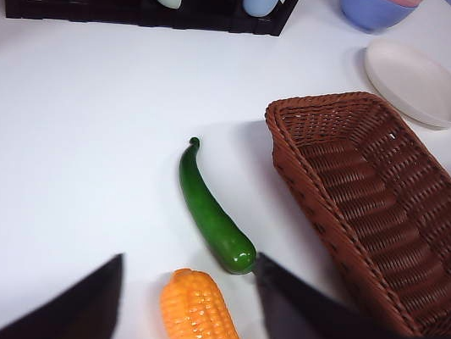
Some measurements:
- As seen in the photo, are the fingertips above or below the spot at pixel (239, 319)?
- above
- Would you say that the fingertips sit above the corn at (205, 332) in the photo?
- yes
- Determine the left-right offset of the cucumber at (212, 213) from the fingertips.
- 0.8 inches right
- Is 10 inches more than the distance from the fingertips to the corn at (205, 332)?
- yes
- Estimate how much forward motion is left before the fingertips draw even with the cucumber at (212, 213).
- 8.1 inches
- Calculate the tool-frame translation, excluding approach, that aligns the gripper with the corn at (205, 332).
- 0.4 inches right / 4.5 inches down
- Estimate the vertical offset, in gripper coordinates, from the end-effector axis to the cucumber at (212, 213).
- 2.9 inches down
